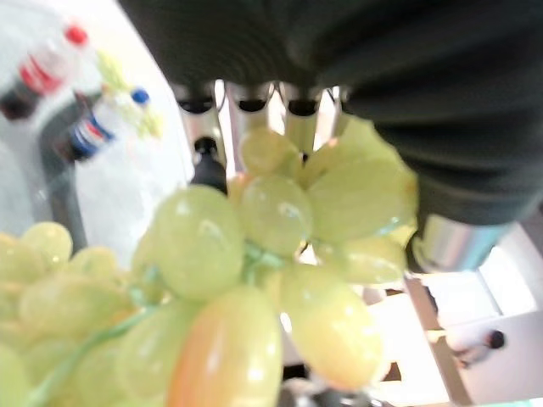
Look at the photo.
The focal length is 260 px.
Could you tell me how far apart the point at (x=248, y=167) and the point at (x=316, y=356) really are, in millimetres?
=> It comes to 75 millimetres.
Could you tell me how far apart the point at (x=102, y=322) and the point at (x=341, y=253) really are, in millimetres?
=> It comes to 80 millimetres.
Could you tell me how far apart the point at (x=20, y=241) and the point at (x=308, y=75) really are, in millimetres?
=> It comes to 114 millimetres.
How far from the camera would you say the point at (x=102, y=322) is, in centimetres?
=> 8.1 centimetres, roughly.
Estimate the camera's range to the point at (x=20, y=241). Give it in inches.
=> The point at (x=20, y=241) sits about 3.7 inches away.
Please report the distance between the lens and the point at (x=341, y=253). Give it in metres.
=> Close to 0.094 metres.
